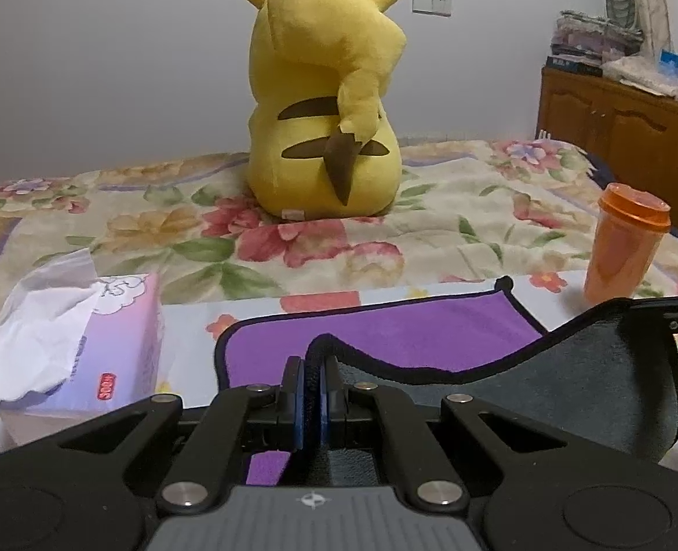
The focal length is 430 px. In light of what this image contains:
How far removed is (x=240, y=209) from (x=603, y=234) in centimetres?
50.4

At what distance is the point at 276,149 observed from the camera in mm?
586

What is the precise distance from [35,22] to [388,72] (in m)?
1.42

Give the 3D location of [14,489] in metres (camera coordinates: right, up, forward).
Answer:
(-0.052, -0.035, 0.048)

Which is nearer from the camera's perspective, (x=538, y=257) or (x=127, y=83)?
(x=538, y=257)

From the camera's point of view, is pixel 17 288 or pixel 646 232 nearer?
pixel 17 288

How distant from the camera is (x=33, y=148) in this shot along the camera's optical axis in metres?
1.30

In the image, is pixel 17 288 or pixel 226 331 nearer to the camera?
pixel 17 288

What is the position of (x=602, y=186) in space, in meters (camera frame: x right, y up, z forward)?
(0.629, 0.206, 0.870)

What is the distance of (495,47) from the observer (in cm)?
158.7

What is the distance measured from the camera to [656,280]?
0.52 m

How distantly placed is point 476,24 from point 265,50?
1.39 meters

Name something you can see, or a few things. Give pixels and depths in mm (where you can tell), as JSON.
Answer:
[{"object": "wooden cabinet", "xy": [659, 156], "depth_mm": 1164}, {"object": "purple towel", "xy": [387, 335], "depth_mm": 368}, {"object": "yellow Pikachu plush", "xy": [329, 115], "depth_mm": 567}, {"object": "grey underside", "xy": [572, 387]}, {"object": "tissue box", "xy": [84, 349], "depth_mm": 239}]

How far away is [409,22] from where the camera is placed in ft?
4.80

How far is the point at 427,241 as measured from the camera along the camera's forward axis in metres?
0.59

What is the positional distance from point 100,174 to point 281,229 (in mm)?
468

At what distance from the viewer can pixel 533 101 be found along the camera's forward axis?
5.756ft

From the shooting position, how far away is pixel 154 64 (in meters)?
1.30
